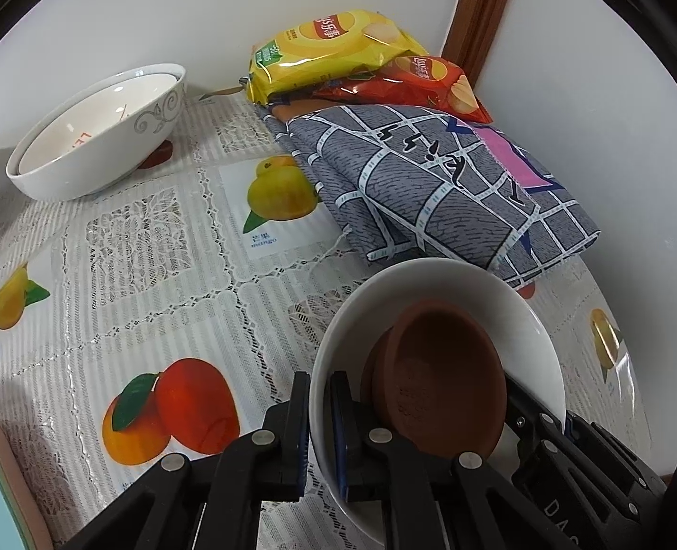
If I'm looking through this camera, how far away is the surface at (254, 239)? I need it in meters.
about 0.182 meters
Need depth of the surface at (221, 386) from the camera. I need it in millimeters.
about 131 millimeters
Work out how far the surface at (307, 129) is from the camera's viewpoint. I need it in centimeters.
about 18.6 centimeters
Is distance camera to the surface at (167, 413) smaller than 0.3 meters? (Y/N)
Y
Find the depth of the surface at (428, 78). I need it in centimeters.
about 26.3 centimeters
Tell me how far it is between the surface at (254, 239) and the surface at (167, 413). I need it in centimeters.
about 11.8 centimeters
